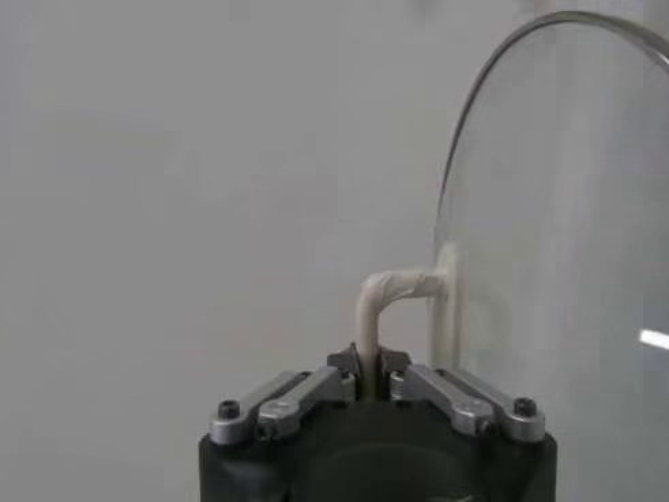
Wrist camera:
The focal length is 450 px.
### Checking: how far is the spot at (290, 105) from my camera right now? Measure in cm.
53.1 centimetres

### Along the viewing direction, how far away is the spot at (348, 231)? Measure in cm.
53.0 centimetres

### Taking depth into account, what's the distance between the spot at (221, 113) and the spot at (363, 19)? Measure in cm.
20.1 centimetres

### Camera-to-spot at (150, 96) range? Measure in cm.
53.8 centimetres

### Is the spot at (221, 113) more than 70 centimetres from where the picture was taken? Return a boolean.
False

